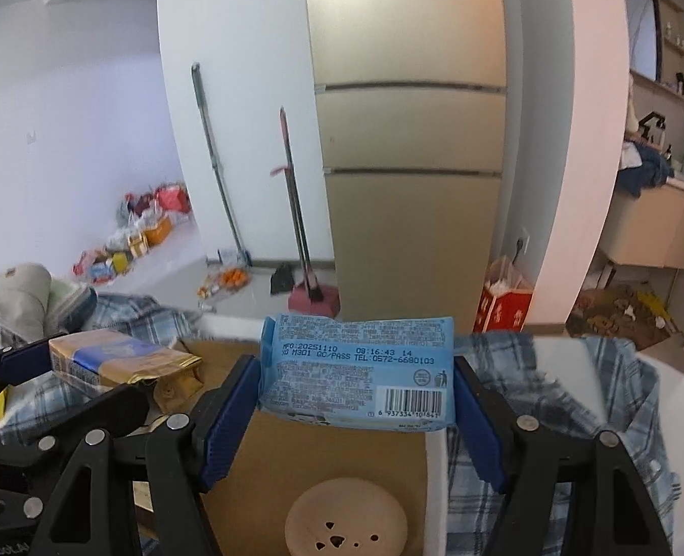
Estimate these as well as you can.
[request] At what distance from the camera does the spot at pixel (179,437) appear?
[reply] 6.6 cm
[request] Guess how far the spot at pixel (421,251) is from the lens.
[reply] 95.7 cm
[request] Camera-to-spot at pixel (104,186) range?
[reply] 205.1 cm
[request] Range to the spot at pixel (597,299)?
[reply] 126.3 cm
